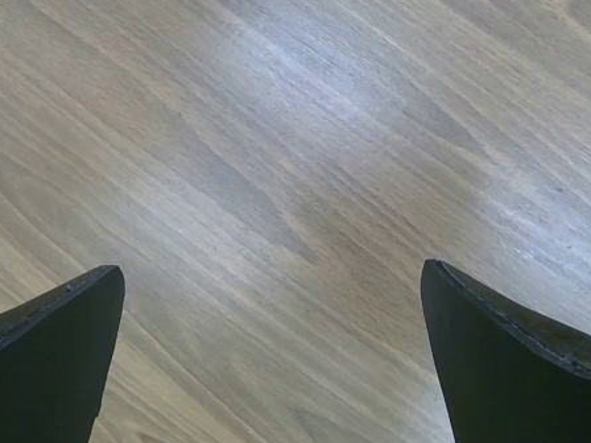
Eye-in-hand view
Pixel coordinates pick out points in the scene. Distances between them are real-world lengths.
Operator: distance pixel (173,62) and pixel (422,168)
Robot: They're about 12.4 cm apart.
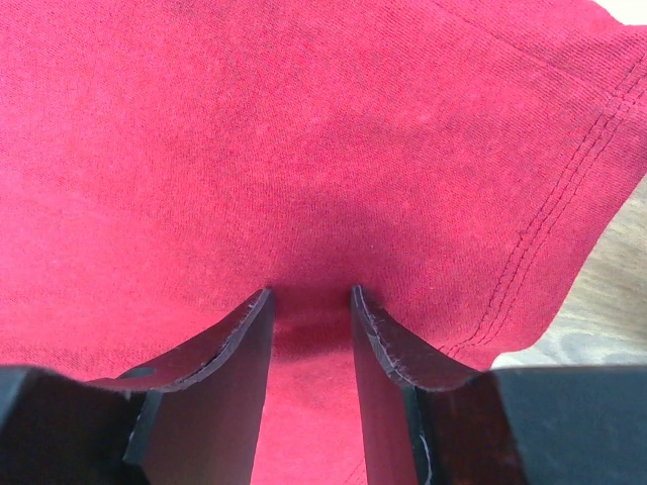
Operator: distance pixel (340,247) and pixel (376,43)
Robot: They're about 6.7 cm apart.
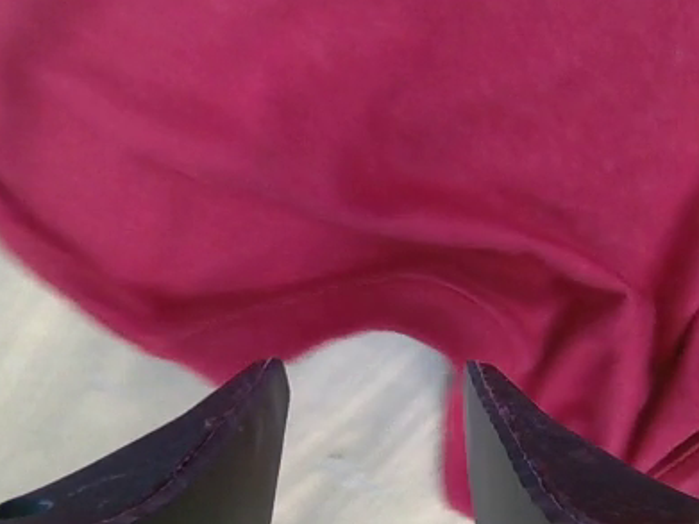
Operator: distance pixel (490,70) and pixel (465,285)
Robot: They're about 6.2 cm apart.
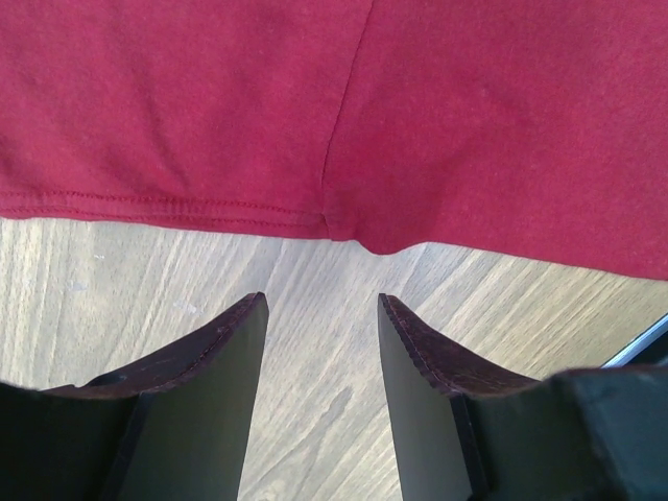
Operator: distance pixel (463,317) and pixel (237,306)
Robot: They're about 11.9 cm apart.
